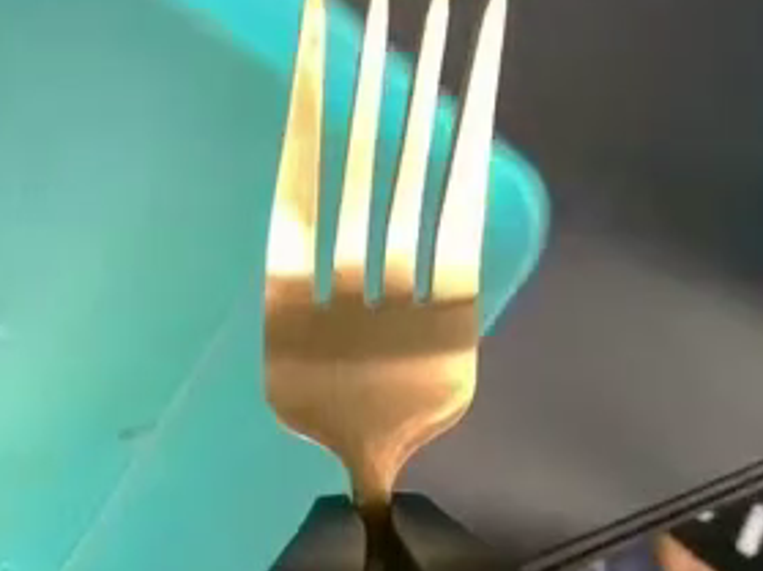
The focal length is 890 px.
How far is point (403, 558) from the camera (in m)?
0.088
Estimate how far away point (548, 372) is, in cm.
31.8
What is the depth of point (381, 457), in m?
0.100
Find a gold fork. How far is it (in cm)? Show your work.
Position in the image: (370, 351)
Opposite edges: (278, 413), (449, 427)
Span in pixels = sqrt((449 - 278)^2 + (427 - 413)^2) = 172 px
True span: about 2.0 cm
Distance = focal length * true span / span in pixels = 890 * 2.0 / 172 = 10.3 cm
